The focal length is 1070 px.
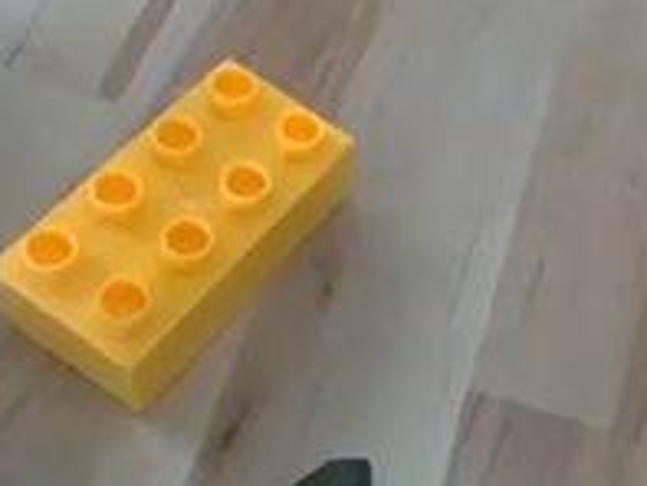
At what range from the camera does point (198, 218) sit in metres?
0.20

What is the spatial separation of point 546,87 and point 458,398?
8.5 cm

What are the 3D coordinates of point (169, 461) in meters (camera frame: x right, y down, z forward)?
(-0.027, 0.039, 0.194)

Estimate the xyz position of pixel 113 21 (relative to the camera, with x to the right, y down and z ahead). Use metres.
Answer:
(-0.044, -0.048, 0.249)

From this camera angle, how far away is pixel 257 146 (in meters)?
0.21

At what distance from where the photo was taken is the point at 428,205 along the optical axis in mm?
228

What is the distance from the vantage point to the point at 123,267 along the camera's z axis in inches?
7.61

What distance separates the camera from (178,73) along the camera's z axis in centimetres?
24.2

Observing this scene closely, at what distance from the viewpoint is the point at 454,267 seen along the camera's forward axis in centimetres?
21.9

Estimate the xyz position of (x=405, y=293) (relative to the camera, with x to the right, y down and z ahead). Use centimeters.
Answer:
(1.7, 1.0, 21.5)

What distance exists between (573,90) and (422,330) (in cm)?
7.6

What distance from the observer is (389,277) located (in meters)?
0.22

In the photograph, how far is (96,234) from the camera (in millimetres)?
197

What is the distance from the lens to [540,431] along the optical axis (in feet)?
0.66
